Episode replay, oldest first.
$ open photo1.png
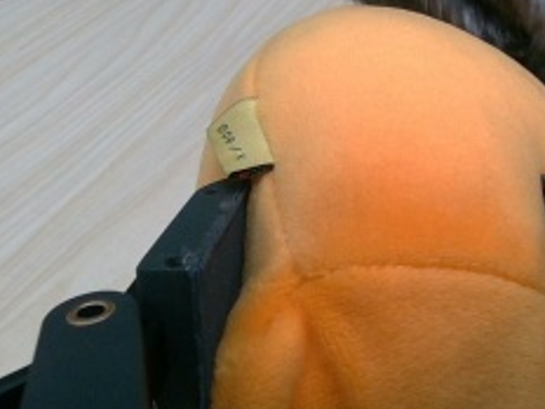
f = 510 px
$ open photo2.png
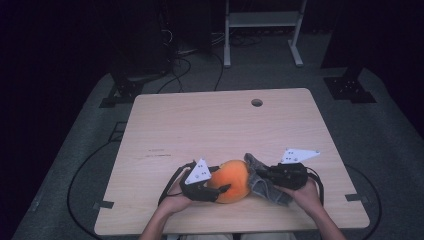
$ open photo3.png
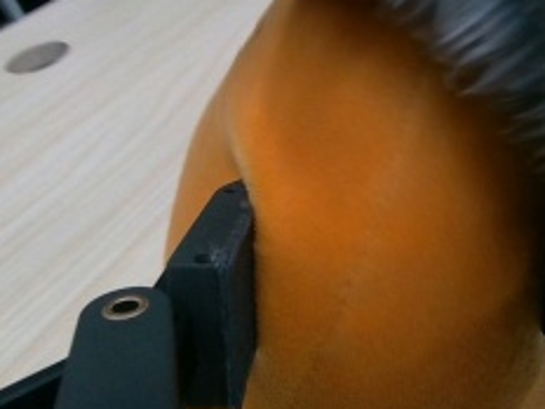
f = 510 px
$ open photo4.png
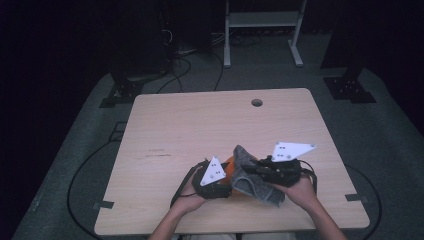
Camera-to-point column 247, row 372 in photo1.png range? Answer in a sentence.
The distance between the camera and point column 247, row 372 in photo1.png comes out to 0.079m.
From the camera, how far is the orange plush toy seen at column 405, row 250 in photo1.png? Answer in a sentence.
The orange plush toy seen at column 405, row 250 in photo1.png is at a depth of 0.078m.
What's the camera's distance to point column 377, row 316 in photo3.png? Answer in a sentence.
The estimated depth of point column 377, row 316 in photo3.png from the camera is 0.078m.
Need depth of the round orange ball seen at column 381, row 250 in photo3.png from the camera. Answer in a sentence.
In camera coordinates, the round orange ball seen at column 381, row 250 in photo3.png has a depth of 0.076m.
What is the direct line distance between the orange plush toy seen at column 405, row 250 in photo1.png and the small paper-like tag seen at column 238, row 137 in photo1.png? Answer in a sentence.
The actual distance between the orange plush toy seen at column 405, row 250 in photo1.png and the small paper-like tag seen at column 238, row 137 in photo1.png is close to 0.036m.
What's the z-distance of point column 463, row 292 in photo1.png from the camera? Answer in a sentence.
Point column 463, row 292 in photo1.png has a depth from the camera of 0.076m.
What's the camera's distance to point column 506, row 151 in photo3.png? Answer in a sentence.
Point column 506, row 151 in photo3.png is at a depth of 0.074m.
